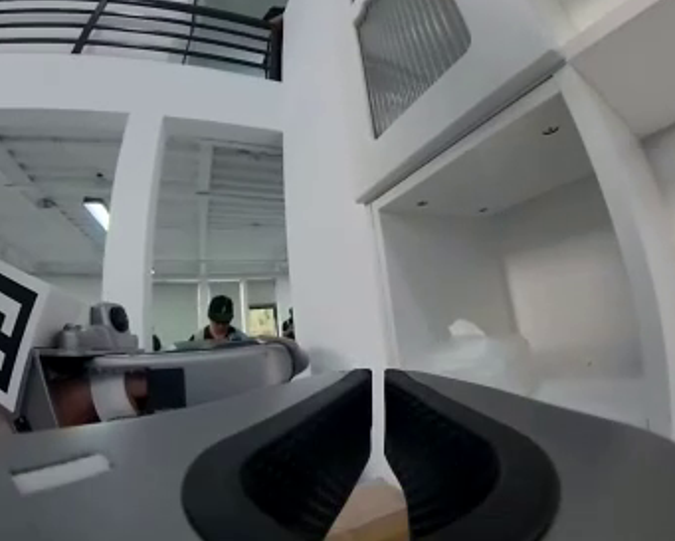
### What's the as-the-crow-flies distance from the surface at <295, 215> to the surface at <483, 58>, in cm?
149.3 cm

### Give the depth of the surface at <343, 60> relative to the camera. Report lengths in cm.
42.7 cm

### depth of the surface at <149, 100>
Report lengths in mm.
1544 mm

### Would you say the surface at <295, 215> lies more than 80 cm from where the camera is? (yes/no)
Yes

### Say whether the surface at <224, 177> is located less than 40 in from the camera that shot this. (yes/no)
No

